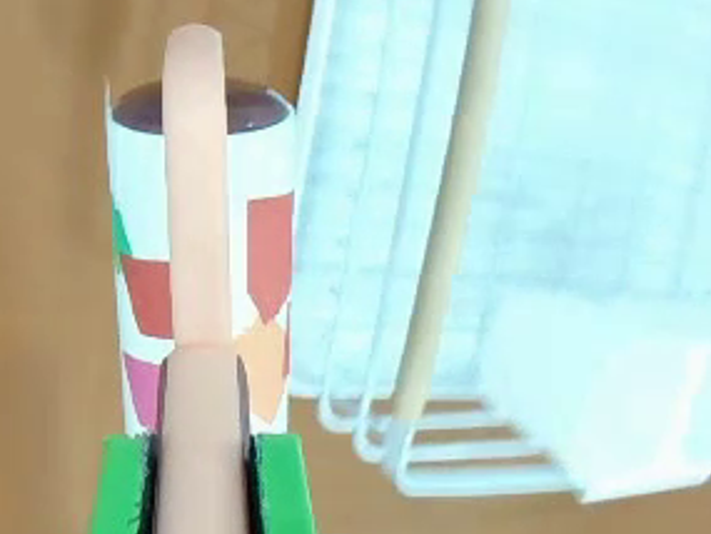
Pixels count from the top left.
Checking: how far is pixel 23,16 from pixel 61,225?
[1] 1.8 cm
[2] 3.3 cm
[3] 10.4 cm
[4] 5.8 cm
3
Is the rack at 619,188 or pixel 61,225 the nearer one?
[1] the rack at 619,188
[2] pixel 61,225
2
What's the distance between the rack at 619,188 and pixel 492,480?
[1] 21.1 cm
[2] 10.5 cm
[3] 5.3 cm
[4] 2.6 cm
1
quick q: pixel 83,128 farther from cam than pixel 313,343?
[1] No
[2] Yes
1
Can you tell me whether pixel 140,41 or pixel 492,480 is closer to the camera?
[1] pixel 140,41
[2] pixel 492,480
1
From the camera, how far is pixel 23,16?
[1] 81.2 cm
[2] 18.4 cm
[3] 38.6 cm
3
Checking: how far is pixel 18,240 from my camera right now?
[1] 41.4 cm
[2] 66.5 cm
1
